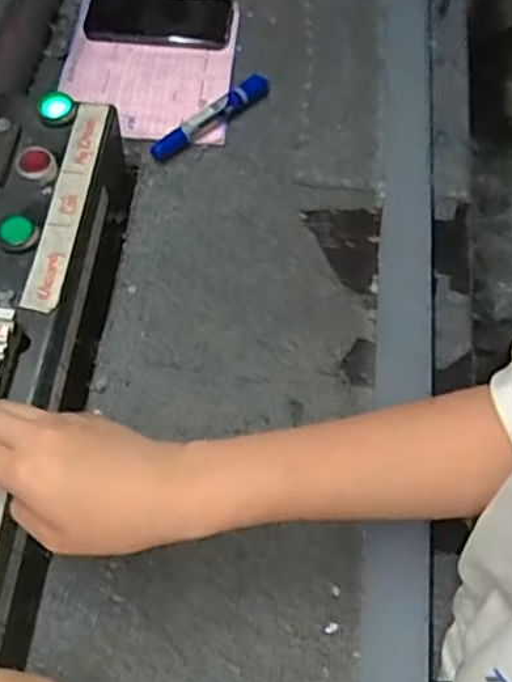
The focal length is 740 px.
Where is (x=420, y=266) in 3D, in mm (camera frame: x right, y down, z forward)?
(133, -61, 613)

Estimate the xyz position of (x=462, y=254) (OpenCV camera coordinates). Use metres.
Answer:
(0.170, -0.072, 0.628)

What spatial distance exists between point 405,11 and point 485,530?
58.6cm

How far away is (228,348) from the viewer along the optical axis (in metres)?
0.572

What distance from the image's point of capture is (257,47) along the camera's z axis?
734 millimetres

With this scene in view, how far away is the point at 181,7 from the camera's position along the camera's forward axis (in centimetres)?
75.8

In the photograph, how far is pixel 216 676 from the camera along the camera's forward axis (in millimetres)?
462

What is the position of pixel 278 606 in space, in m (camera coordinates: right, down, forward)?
(0.014, 0.169, 0.480)

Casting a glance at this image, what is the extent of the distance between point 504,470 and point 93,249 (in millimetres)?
318

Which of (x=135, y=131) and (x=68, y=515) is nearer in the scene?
(x=68, y=515)

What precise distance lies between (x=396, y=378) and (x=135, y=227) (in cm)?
24.9

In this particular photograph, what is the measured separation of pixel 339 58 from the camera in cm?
72.6

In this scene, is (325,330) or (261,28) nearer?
(325,330)

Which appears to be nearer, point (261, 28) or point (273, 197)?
point (273, 197)

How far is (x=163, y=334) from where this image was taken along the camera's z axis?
0.573m

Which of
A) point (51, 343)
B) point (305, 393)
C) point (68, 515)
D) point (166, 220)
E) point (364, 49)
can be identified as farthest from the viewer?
point (364, 49)

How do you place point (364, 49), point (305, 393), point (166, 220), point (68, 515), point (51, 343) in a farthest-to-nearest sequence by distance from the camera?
point (364, 49), point (166, 220), point (305, 393), point (51, 343), point (68, 515)

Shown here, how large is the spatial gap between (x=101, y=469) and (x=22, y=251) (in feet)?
0.663

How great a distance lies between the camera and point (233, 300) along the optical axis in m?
0.595

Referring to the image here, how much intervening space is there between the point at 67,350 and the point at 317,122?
32.7 centimetres

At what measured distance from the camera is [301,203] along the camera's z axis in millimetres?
640

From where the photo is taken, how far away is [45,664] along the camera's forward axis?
45.7 cm

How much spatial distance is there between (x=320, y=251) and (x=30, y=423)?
0.306 meters
